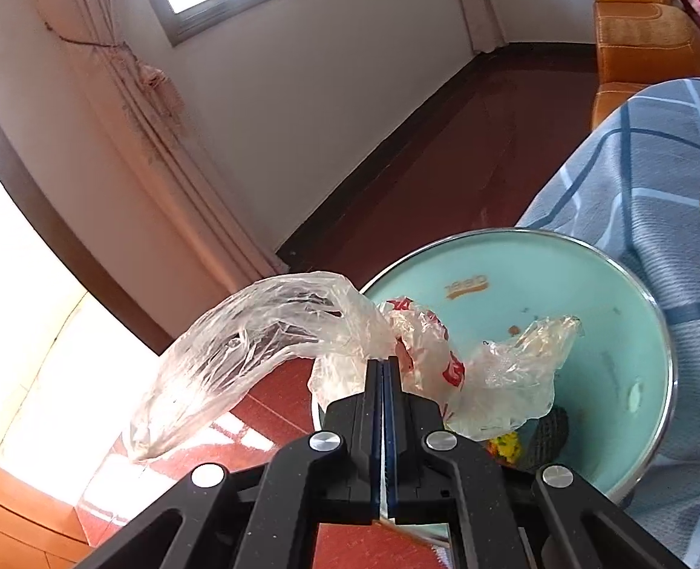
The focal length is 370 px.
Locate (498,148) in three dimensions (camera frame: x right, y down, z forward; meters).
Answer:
(0.638, -0.591, 1.453)

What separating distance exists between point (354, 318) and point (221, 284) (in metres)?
0.99

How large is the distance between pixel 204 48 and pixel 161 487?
1316 mm

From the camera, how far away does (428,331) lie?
13.1 centimetres

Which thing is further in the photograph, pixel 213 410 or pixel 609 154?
pixel 609 154

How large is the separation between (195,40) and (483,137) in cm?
129.5

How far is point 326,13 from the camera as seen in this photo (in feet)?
3.76

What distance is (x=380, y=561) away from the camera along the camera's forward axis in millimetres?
609

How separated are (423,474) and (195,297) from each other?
3.502 ft

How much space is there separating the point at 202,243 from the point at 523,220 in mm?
761

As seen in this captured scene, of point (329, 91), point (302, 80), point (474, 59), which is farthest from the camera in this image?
point (474, 59)

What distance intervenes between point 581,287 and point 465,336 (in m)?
0.12

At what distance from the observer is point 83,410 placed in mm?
1359

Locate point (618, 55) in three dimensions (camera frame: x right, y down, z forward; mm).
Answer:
(770, -672, 723)

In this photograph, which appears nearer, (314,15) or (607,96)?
(607,96)

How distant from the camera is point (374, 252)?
1.28 m

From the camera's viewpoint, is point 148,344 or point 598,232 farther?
point 148,344

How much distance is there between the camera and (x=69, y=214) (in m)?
0.71

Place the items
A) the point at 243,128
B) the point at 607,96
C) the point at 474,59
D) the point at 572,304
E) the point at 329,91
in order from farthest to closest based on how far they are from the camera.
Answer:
the point at 474,59
the point at 329,91
the point at 243,128
the point at 607,96
the point at 572,304

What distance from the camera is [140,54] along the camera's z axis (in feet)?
2.36

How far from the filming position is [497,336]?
1.121ft

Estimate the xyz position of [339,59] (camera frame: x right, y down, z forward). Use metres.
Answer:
(-0.055, -0.870, 1.259)

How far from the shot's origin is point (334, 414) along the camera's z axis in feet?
0.31
